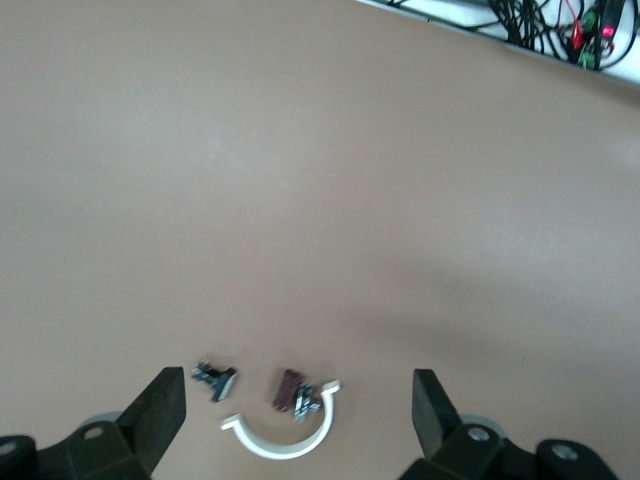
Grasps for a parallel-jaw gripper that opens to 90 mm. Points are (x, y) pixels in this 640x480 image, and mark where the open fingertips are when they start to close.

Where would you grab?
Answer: [[209, 400], [215, 364]]

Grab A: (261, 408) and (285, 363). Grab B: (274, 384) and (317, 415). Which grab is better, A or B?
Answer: B

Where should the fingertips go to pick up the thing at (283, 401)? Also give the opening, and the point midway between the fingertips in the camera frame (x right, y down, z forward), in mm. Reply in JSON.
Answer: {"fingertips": [[282, 415], [307, 369]], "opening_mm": 88, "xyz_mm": [-46, 240, 626]}

